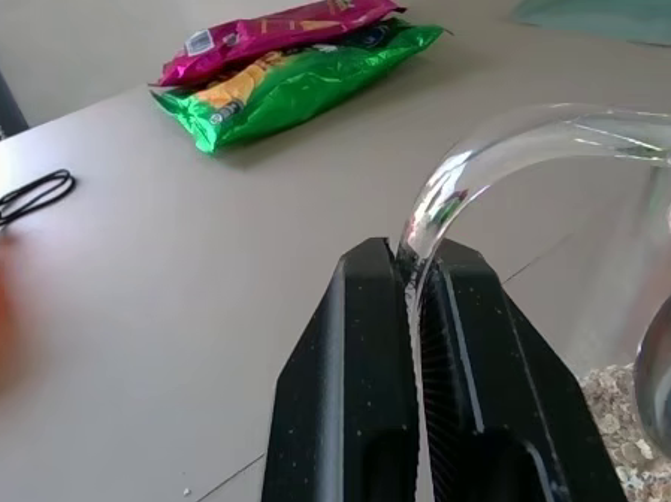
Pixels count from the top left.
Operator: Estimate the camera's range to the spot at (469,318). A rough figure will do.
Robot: 71mm
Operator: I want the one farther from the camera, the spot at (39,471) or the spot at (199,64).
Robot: the spot at (199,64)
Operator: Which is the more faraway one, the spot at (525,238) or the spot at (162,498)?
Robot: the spot at (525,238)
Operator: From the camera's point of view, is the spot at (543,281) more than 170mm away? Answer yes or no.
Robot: yes
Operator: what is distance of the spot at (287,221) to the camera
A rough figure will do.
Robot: 310mm
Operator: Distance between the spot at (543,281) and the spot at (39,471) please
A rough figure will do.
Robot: 200mm
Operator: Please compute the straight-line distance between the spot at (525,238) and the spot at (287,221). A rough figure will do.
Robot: 120mm
